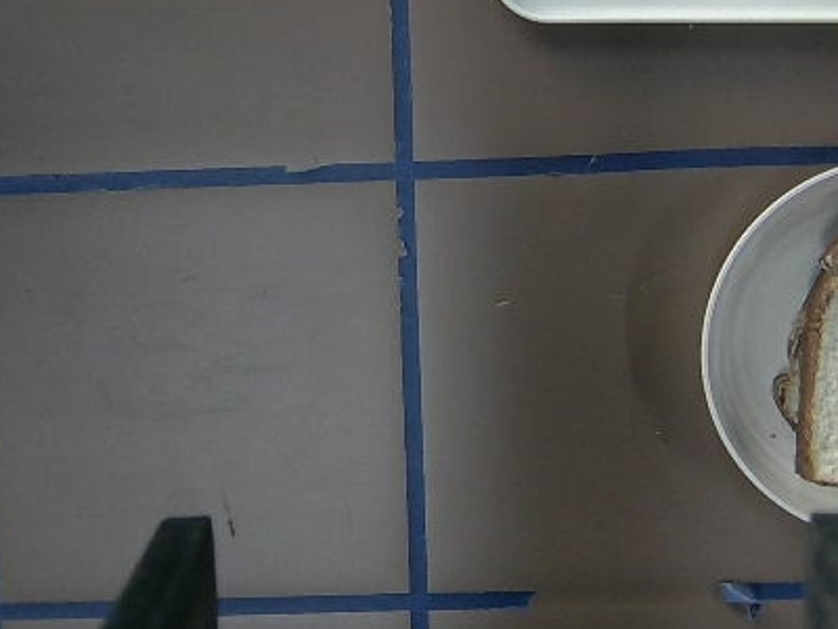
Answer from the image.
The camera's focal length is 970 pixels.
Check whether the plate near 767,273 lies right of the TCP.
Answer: yes
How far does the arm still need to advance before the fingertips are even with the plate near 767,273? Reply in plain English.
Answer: The fingertips would draw level with the plate near 767,273 after a forward move of 355 millimetres.
